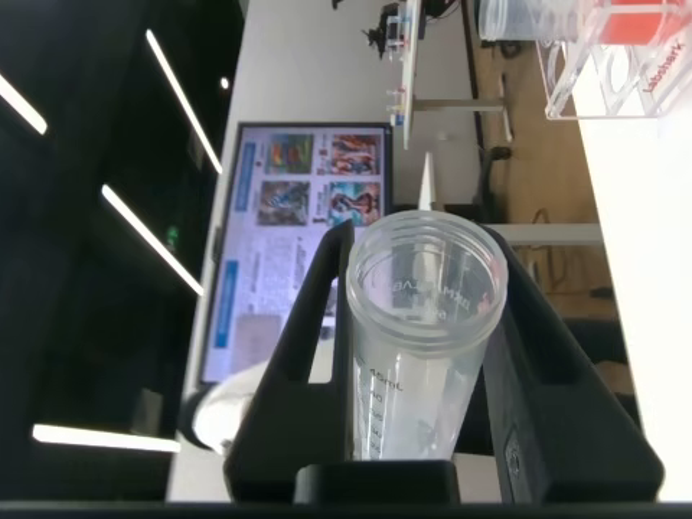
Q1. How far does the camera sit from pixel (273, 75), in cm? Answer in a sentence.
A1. Pixel (273, 75) lies at roughly 396.4 centimetres from the camera.

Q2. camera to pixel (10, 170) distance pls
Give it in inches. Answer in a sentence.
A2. The distance from the camera to pixel (10, 170) is 128.5 inches.

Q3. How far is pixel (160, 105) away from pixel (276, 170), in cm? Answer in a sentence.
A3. A string stretched from pixel (160, 105) to pixel (276, 170) would measure 188.8 centimetres.

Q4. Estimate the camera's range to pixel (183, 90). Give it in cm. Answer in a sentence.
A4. Pixel (183, 90) lies at roughly 475.8 centimetres from the camera.

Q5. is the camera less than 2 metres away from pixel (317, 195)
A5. no

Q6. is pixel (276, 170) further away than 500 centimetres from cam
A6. no

